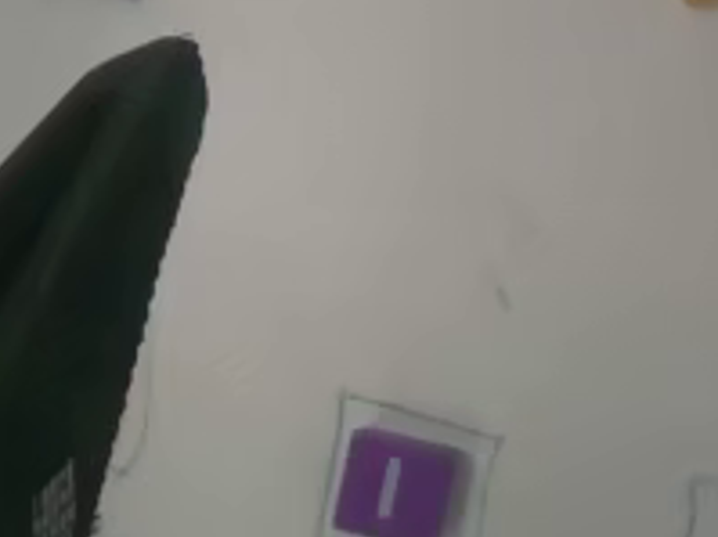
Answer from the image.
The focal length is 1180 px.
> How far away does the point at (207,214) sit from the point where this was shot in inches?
Depth: 15 inches.
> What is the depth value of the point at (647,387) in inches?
I'd say 14 inches.
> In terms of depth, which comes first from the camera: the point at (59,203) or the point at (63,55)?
The closer one is the point at (59,203).
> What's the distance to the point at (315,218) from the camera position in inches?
Its depth is about 15 inches.
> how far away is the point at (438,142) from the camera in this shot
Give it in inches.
15 inches from the camera.
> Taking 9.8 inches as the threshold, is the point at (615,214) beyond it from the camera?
Yes
